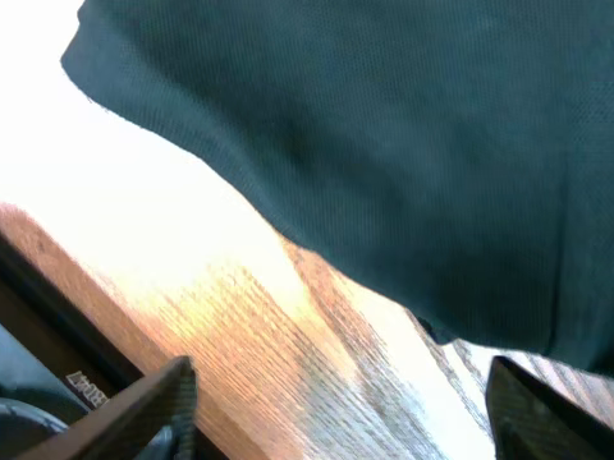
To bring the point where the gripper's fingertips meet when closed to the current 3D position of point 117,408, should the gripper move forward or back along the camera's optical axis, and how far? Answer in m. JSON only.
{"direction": "back", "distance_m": 0.023}

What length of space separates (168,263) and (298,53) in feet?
0.306

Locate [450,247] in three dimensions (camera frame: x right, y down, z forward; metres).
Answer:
(0.042, 0.005, 0.117)

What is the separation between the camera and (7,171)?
16.8 cm

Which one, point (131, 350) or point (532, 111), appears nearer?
point (532, 111)

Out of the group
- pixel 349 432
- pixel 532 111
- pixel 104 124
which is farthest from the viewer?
pixel 349 432

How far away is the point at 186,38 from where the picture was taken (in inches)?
4.34

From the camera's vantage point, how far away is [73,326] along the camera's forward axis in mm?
183

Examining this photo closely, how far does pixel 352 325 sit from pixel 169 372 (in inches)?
3.02

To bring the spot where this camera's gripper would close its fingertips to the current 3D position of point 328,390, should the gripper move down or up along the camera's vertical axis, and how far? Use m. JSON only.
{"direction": "down", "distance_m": 0.030}

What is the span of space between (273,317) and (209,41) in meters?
0.096

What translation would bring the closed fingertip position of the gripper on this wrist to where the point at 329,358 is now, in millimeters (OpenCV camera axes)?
(1, 15, 63)

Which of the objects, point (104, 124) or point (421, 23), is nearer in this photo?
point (421, 23)

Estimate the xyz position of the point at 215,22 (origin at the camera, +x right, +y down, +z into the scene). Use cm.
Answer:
(-2.4, -5.4, 11.1)

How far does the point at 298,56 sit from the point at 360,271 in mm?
62

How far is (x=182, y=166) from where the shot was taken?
143 mm

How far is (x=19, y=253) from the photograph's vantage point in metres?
0.183

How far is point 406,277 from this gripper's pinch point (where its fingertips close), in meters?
0.039

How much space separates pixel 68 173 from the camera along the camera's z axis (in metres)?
0.159

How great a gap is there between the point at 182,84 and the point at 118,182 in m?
0.059

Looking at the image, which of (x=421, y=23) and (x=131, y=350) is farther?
(x=131, y=350)

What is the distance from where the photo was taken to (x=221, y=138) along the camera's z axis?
11.4 centimetres

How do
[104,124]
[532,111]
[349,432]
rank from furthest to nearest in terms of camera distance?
[349,432] > [104,124] > [532,111]

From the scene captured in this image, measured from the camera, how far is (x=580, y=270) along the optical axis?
4.28 inches

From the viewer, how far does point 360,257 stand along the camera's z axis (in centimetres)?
12.0

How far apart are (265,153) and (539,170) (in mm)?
74

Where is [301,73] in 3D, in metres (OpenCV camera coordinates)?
(-0.001, -0.042, 0.113)
